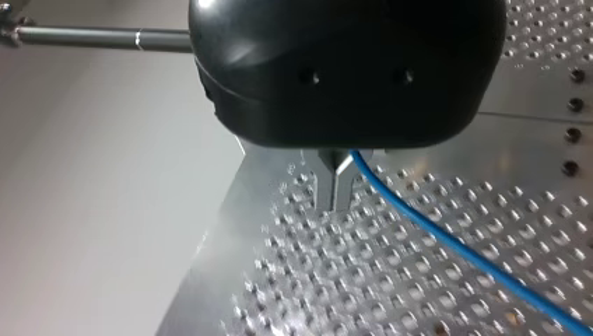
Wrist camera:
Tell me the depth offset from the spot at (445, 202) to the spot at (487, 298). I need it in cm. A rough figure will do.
-4 centimetres
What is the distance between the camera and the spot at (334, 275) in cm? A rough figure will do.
30 centimetres
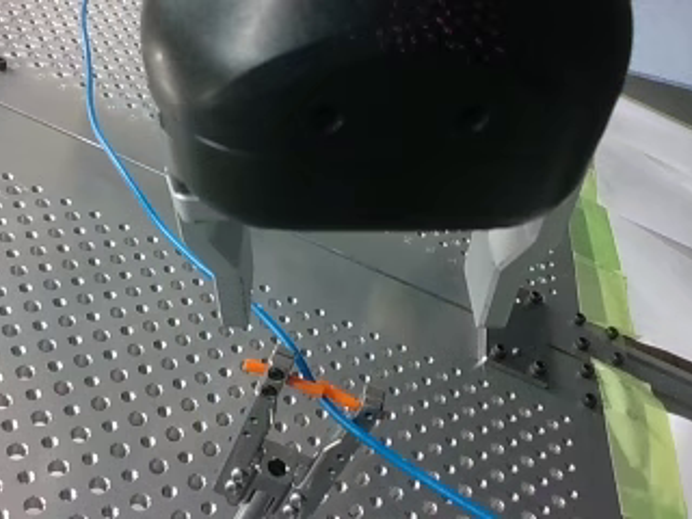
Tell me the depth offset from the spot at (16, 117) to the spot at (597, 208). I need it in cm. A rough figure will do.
25 centimetres
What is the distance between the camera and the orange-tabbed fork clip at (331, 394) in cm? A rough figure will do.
17 centimetres
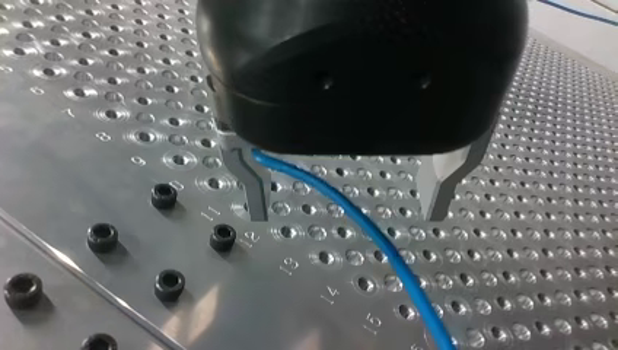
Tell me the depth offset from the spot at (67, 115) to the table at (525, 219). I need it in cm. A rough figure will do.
7 centimetres
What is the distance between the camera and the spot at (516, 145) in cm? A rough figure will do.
35 centimetres
